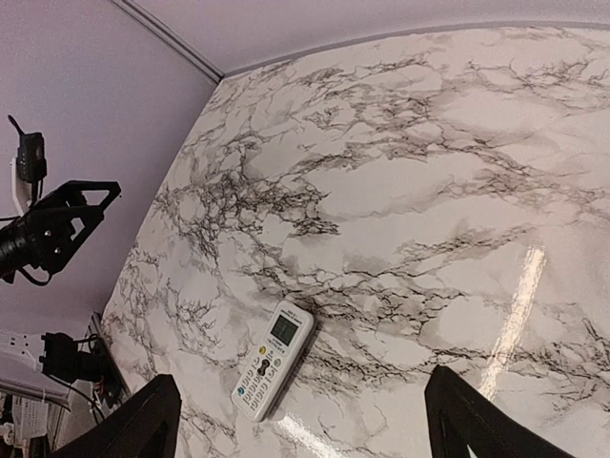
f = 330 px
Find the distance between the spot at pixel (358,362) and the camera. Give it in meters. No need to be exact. 0.28 m
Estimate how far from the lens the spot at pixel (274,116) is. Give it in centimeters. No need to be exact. 54 cm
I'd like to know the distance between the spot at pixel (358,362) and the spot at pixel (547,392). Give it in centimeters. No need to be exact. 17 cm
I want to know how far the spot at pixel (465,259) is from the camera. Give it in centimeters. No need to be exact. 26 cm
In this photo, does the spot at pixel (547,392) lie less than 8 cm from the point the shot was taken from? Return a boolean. False
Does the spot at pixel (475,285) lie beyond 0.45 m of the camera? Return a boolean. False
